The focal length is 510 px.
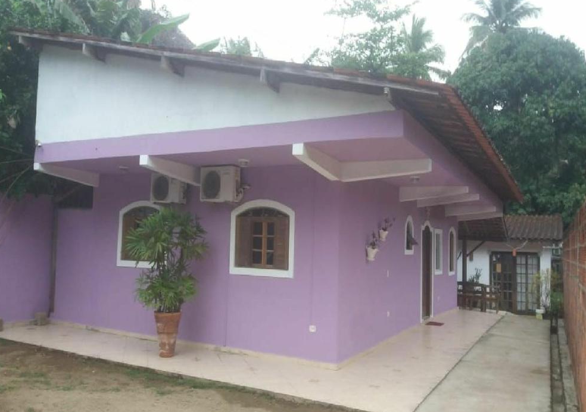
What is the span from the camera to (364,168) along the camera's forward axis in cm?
697

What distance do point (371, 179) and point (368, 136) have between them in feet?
6.61

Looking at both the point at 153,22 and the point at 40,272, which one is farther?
the point at 153,22

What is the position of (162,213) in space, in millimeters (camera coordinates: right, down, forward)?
(-1889, 107, 7378)

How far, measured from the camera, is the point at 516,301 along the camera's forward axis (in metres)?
17.6

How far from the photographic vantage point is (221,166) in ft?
25.5

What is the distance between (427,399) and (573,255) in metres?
3.01

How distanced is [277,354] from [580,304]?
4017mm

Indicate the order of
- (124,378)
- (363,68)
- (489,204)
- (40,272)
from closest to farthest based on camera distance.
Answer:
(124,378)
(40,272)
(489,204)
(363,68)

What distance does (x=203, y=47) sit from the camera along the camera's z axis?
1102 cm

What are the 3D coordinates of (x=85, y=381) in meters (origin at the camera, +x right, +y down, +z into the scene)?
(-2.59, 2.19, 6.36)

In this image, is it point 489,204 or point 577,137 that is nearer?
point 489,204

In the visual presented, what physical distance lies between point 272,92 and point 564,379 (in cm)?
567

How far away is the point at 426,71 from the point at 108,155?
1920cm

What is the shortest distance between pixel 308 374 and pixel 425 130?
352 cm

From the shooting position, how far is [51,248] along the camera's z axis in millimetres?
9925

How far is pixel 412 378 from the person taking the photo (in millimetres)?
6794

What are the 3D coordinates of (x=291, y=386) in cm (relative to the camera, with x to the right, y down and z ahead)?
(-2, 221, 627)

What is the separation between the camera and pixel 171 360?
24.0 ft

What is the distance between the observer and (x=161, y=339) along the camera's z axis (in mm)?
7411

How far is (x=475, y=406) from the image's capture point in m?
5.80

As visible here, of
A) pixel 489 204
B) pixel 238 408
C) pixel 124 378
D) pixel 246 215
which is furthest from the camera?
pixel 489 204

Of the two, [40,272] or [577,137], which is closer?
[40,272]
